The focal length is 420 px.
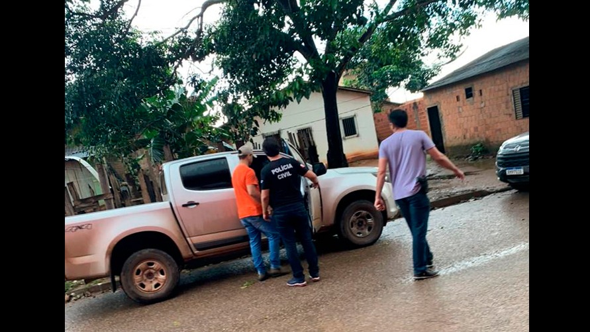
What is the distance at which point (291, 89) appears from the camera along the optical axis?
8.03 metres

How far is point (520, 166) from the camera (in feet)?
23.8

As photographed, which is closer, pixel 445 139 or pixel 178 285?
pixel 178 285

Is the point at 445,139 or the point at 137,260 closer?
the point at 137,260

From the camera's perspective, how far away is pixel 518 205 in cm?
711

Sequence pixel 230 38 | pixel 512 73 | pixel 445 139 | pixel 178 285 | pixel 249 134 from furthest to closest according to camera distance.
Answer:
pixel 445 139, pixel 512 73, pixel 249 134, pixel 230 38, pixel 178 285

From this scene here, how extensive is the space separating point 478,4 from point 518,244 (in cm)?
686

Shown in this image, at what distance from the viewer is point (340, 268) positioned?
5164 mm

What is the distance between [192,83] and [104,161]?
253 centimetres

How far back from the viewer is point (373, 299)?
13.3 feet

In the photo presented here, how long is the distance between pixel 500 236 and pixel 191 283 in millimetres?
4217

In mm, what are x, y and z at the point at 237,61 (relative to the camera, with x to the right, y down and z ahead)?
(-1163, -2099, 8398)

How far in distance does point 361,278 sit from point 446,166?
156 centimetres

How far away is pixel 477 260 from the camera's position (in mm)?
4711

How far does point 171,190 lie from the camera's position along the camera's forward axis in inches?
206

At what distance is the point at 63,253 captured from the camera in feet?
6.13

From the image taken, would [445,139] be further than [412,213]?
Yes

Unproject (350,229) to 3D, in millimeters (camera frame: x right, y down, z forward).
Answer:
(781, 893, 5844)

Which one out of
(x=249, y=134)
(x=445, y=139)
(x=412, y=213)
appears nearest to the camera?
(x=412, y=213)

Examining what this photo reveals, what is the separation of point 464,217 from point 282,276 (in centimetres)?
346

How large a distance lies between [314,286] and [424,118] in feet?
46.1

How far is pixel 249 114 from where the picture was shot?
9.27 m

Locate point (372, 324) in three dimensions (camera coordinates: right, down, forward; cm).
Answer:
(65, 134, 351)
